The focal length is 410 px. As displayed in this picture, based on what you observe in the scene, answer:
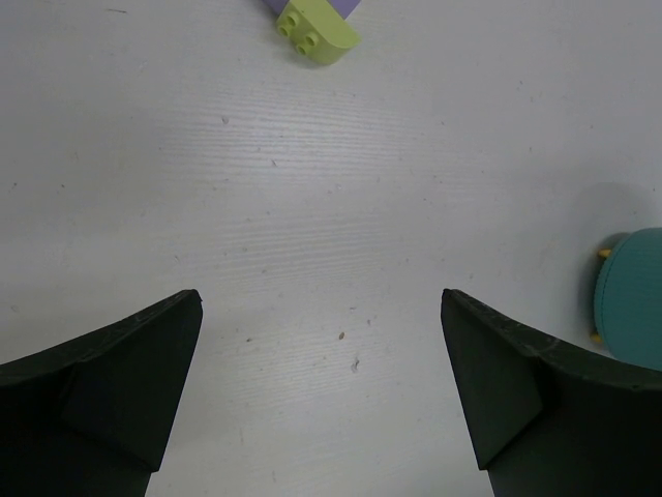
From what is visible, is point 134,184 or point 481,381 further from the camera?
point 134,184

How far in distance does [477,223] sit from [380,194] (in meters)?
0.100

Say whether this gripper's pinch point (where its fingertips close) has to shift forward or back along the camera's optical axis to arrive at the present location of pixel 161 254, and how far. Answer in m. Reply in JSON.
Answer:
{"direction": "forward", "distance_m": 0.103}

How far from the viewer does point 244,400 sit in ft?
0.926

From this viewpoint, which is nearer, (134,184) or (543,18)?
(134,184)

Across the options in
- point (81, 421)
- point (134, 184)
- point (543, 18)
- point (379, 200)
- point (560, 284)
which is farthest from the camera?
point (560, 284)

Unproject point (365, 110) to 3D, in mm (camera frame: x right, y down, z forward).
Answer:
(23, -107, 299)

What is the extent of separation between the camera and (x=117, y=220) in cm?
24.1

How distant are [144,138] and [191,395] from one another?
0.547 feet

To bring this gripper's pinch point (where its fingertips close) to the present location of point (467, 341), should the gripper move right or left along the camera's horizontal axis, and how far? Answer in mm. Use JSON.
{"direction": "right", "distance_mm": 46}

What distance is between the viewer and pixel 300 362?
0.297 meters

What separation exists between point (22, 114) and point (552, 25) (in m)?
0.419

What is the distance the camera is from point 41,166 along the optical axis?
22.4 centimetres

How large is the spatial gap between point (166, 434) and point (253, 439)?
18.3 centimetres

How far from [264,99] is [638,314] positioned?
364mm

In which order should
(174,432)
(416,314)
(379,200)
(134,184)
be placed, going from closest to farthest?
(134,184)
(174,432)
(379,200)
(416,314)

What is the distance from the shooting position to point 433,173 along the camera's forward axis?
0.328 metres

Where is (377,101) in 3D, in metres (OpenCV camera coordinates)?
(0.032, -0.114, 0.302)

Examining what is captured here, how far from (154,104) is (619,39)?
444mm

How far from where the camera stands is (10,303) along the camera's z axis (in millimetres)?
224

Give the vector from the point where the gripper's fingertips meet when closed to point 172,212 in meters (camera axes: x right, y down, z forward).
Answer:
(-0.096, -0.042, 0.104)

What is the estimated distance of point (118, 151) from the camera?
0.782ft

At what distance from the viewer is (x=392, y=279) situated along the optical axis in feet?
1.053

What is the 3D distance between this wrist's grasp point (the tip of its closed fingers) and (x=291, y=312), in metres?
0.145

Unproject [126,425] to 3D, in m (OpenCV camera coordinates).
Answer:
(-0.051, 0.042, 0.099)

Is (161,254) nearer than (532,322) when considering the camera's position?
Yes

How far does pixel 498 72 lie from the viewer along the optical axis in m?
0.345
